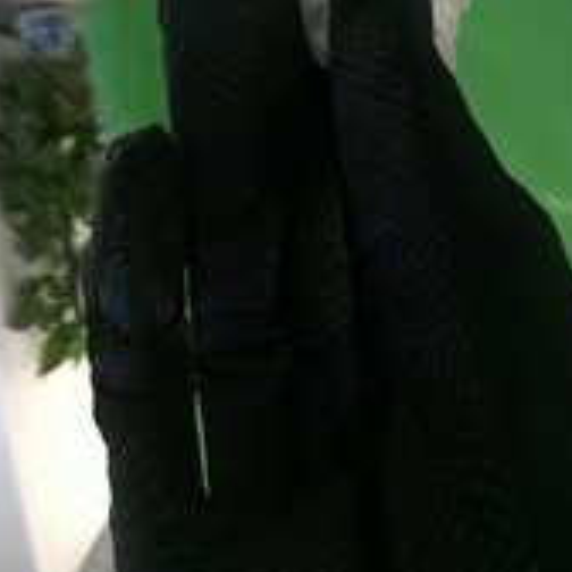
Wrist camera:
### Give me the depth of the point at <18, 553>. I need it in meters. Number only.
2.556

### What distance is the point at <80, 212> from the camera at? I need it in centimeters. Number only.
265.3

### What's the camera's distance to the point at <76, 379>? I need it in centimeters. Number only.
297.0

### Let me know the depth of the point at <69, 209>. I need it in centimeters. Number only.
264.2

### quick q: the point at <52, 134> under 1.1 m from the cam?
No

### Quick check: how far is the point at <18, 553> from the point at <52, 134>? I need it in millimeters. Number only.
1554

